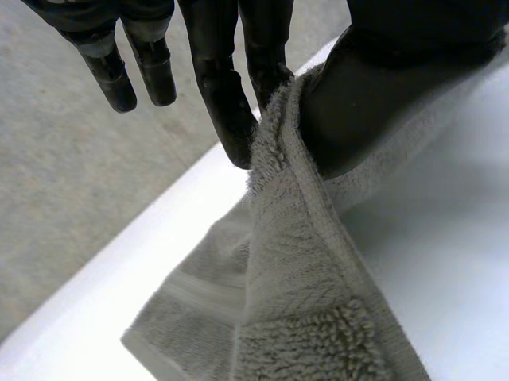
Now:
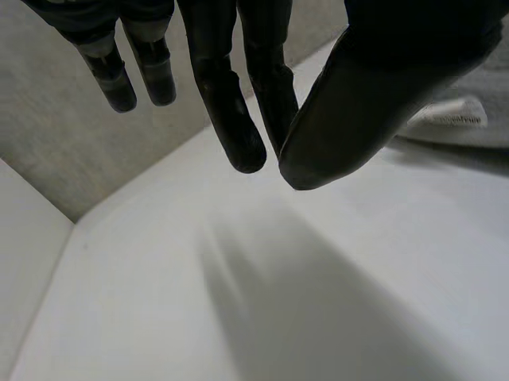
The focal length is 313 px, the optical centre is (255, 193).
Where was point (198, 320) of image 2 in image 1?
out of view
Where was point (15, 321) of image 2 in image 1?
out of view
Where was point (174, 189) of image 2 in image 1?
[102, 299]
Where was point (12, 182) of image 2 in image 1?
out of view
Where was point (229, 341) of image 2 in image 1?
out of view
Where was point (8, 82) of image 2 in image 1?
out of view
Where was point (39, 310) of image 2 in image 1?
out of view
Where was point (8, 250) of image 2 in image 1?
out of view
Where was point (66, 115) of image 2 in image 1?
out of view
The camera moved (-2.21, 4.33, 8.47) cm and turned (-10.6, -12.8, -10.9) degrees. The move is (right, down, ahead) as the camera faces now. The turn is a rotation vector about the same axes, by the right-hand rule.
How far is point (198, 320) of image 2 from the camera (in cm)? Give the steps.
Same point in image 1: out of view, so can't triangulate
Depth by eye ~ 25.0 cm
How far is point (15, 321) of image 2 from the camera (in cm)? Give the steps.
Same point in image 1: out of view, so can't triangulate
Depth by eye ~ 37.1 cm
